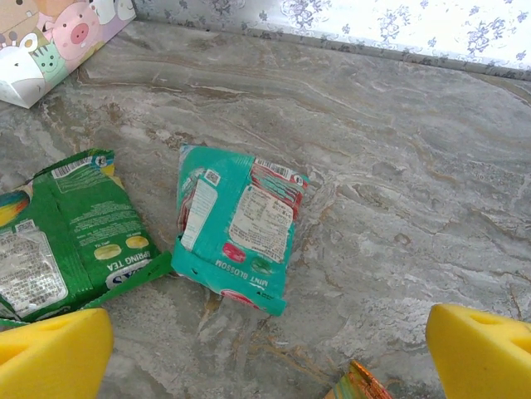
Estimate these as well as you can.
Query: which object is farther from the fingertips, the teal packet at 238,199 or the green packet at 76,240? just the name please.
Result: The green packet
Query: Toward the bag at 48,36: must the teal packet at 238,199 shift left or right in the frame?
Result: Left
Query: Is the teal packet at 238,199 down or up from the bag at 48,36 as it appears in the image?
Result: Down
